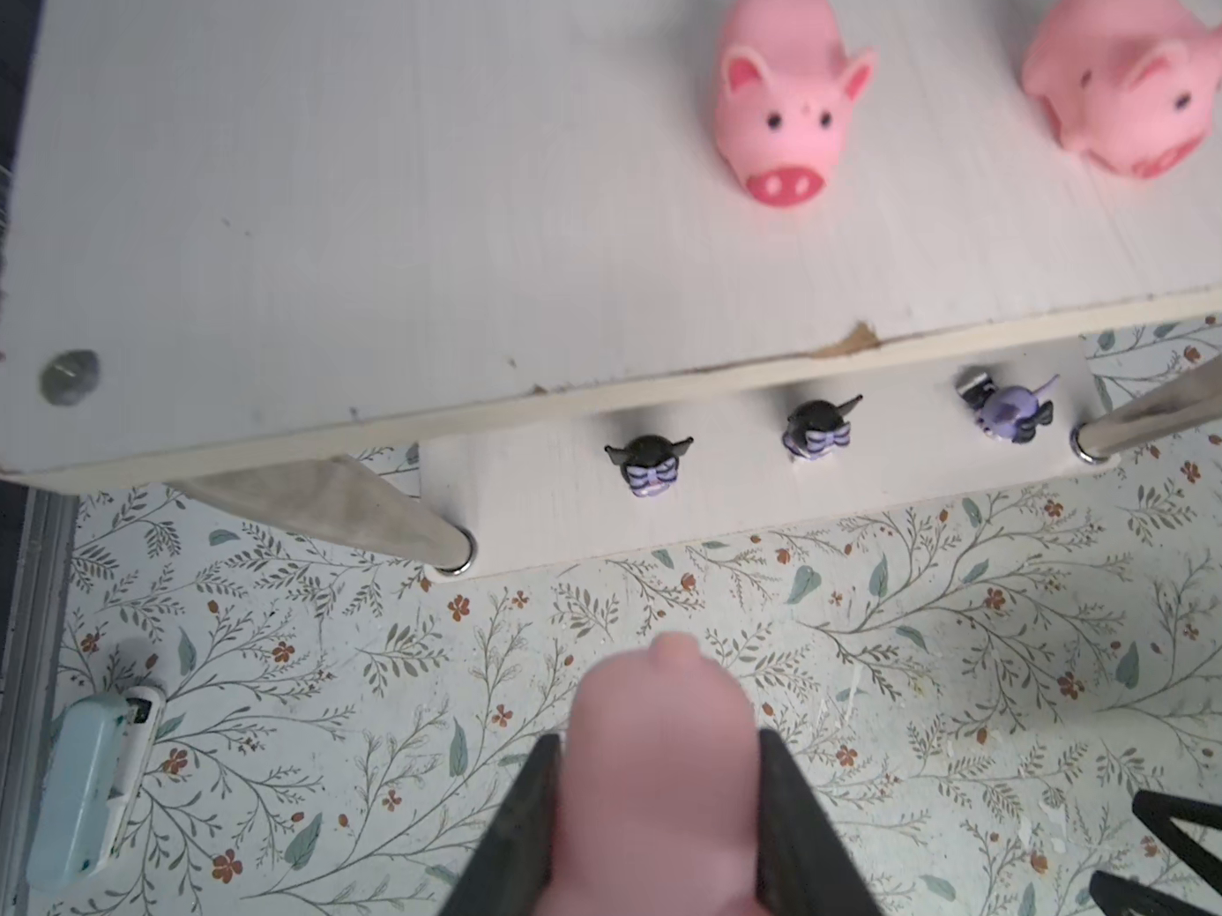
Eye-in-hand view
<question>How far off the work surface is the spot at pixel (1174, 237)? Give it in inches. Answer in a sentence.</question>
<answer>The spot at pixel (1174, 237) is 13.7 inches above the work surface.</answer>
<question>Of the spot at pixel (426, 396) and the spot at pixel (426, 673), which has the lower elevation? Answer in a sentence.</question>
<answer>The one that's lower is the spot at pixel (426, 673).</answer>
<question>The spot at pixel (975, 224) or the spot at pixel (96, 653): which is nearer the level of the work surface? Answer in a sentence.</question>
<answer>The one that's lower is the spot at pixel (96, 653).</answer>
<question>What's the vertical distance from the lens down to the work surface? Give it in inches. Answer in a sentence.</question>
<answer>The camera is 18.5 inches above the work surface.</answer>
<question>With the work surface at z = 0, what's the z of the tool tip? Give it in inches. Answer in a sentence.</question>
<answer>To bring its tips level with the work surface, the hand must descend 14.4 inches.</answer>
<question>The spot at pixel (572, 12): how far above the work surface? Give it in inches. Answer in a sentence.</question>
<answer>The spot at pixel (572, 12) is 13.6 inches above the work surface.</answer>
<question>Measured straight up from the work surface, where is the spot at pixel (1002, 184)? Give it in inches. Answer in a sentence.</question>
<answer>Relative to the work surface, the height of the spot at pixel (1002, 184) is 13.6 inches.</answer>
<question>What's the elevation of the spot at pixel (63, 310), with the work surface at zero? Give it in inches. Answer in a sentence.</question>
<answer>The spot at pixel (63, 310) is 13.6 inches above the work surface.</answer>
